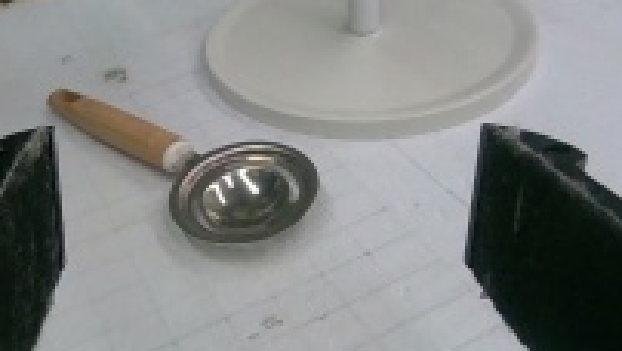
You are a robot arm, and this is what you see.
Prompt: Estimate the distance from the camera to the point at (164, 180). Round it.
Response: approx. 35 centimetres

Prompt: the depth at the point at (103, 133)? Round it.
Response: approx. 37 centimetres

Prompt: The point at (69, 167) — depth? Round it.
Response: approx. 37 centimetres

